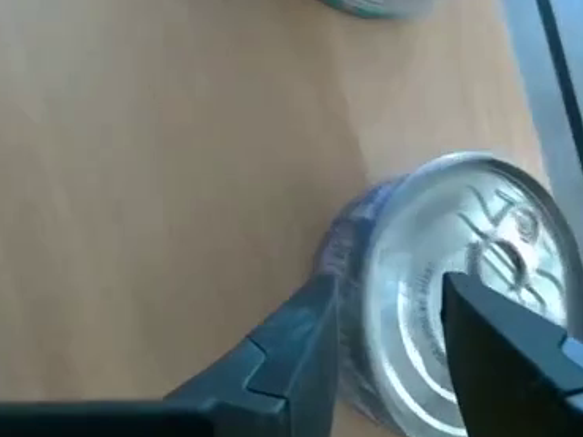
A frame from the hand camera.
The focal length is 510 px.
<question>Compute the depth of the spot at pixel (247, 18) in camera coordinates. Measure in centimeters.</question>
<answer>Somewhere near 15.8 cm.</answer>
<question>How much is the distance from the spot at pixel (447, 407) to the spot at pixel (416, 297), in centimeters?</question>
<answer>About 3.0 cm apart.</answer>
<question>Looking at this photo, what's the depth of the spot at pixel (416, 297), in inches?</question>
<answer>5.2 in, roughly.</answer>
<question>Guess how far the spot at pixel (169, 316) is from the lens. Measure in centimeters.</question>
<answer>That's 14.0 cm.</answer>
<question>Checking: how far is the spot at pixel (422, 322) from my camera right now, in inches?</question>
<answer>Roughly 5.2 in.</answer>
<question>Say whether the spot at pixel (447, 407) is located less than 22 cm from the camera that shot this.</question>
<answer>yes</answer>
